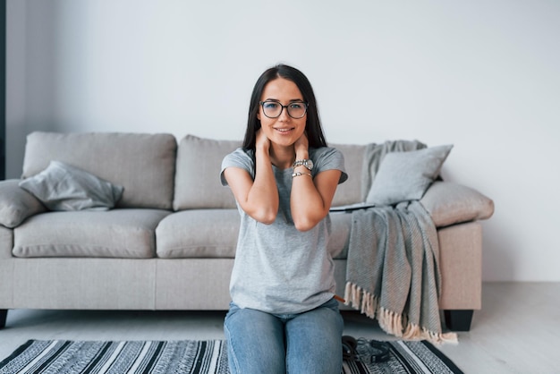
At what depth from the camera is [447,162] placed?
3.42 meters

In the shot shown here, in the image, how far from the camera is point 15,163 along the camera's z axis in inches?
130

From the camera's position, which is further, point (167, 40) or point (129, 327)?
point (167, 40)

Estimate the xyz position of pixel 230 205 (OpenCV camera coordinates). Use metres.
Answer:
(-0.28, 0.10, 2.89)

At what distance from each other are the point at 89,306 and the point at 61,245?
29cm

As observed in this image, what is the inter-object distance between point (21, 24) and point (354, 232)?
8.24 feet

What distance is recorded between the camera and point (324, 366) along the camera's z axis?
1246 millimetres

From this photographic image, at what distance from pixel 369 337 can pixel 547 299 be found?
1327mm

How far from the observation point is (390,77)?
339 cm

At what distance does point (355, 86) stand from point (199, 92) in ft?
3.31

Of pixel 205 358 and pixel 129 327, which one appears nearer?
pixel 205 358

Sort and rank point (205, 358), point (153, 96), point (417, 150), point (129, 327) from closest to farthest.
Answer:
point (205, 358) → point (129, 327) → point (417, 150) → point (153, 96)

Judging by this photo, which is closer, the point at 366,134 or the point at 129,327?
the point at 129,327

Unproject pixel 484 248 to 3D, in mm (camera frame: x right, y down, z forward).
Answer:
(1340, 402, 3418)

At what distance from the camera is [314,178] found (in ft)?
4.96

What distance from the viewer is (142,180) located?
2938 millimetres

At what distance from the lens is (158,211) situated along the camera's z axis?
275 cm

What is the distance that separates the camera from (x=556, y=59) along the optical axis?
11.2ft

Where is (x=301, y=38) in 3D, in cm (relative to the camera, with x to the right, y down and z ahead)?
(14, -95, 335)

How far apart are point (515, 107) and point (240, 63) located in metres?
1.82

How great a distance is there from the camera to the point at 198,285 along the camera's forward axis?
7.54 feet

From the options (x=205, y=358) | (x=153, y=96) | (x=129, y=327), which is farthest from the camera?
(x=153, y=96)

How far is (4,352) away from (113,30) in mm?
2082
